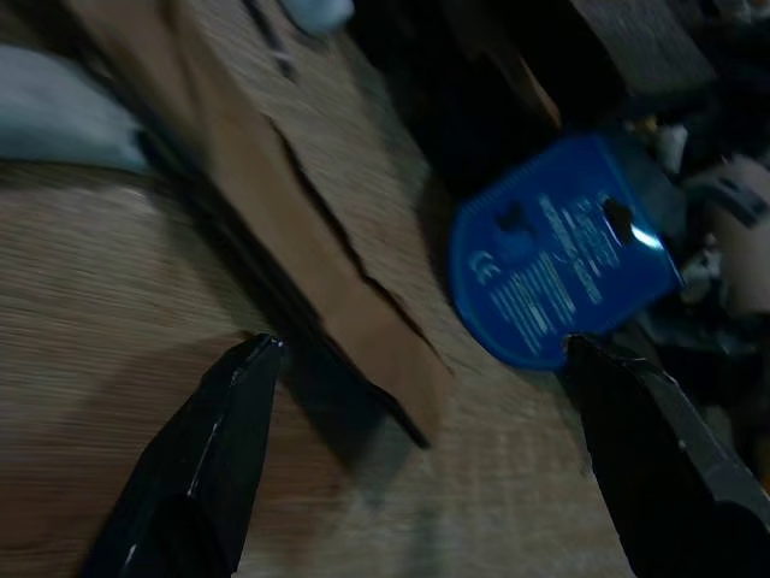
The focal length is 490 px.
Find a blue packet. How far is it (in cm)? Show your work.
Location: (560, 271)
Opposite edges: (515, 167), (616, 327)
Span in pixels = sqrt((616 - 515)**2 + (327 - 167)**2) = 189 px
Real span ~ 6.7 cm
Distance = focal length * real span / span in pixels = 490 * 6.7 / 189 = 17.4 cm
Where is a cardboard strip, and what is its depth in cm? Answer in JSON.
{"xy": [325, 264], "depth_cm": 11.2}
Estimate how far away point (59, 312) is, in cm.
8.6
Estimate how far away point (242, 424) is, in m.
0.082
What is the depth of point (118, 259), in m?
0.095
